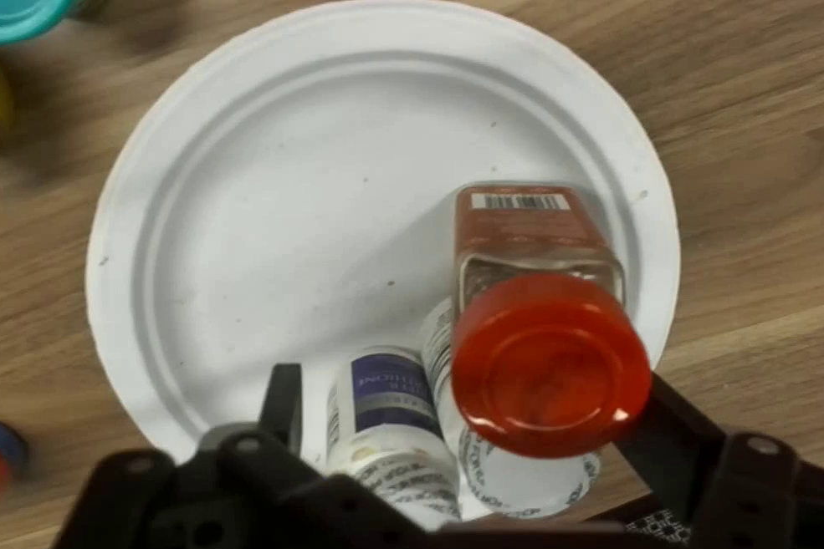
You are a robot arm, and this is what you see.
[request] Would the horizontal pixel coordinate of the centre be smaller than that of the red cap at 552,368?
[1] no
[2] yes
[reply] [2] yes
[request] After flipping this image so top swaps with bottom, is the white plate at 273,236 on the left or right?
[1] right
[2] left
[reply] [2] left
